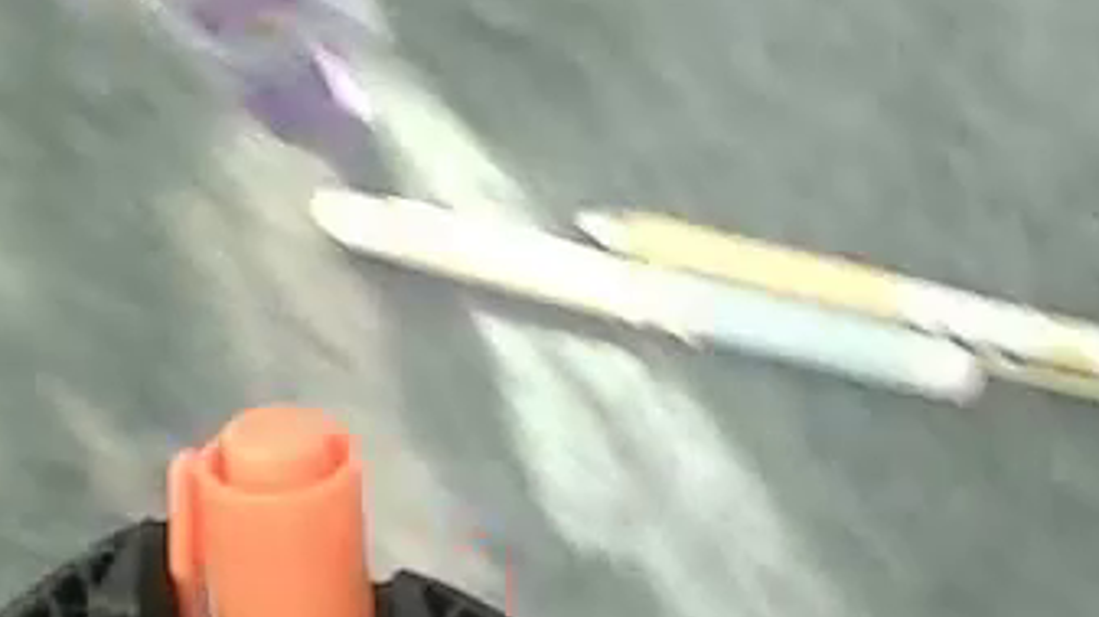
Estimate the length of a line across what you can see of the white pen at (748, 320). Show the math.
Actual span ≈ 15.2 cm
Opposite edges: (315, 203), (983, 384)
Apparent span = √((983 − 315)² + (384 − 203)²) = 692 px
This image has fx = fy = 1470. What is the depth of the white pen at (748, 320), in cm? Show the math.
Distance = focal length × actual span ÷ apparent span = 1470 × 15.2 ÷ 692 = 32.3 cm
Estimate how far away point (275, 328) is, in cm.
32.4
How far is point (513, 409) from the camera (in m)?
0.322
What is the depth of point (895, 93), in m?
0.336
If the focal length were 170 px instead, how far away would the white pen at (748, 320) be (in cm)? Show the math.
Distance = focal length × actual span ÷ apparent span = 170 × 15.2 ÷ 692 = 3.7 cm
